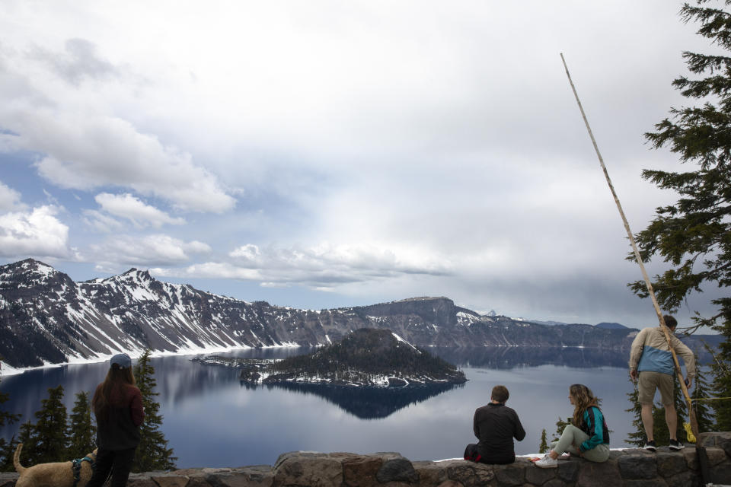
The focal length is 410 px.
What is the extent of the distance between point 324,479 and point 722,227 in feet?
37.1

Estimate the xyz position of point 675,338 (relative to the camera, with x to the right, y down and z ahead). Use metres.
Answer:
(5.70, 1.76, 7.46)

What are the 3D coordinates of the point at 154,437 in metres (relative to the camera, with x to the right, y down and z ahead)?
(-13.83, 12.73, 26.61)

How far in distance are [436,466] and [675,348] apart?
4978 millimetres

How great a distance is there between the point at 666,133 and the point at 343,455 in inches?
489

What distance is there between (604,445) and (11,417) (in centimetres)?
2966

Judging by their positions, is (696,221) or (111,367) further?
(696,221)

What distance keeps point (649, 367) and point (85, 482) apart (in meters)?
9.61

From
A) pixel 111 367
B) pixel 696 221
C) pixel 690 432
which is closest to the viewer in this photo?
pixel 111 367

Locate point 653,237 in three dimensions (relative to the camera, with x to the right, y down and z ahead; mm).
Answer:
(8437, -167, 11859)

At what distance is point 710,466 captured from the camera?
684 centimetres

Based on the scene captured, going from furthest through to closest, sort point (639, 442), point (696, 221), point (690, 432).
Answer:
point (639, 442)
point (696, 221)
point (690, 432)

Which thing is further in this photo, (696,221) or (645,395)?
(696,221)

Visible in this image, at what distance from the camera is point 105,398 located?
5.82 m

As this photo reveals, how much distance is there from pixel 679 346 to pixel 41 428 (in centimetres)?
3039

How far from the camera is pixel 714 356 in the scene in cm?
1116

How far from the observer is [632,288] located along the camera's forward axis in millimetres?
11977

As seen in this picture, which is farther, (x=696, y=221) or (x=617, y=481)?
(x=696, y=221)

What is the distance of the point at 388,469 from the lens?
21.0ft

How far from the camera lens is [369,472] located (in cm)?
641

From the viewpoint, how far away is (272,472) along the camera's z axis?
20.6 feet

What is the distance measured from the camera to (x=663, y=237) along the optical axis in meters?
11.1

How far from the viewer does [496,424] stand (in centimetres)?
658
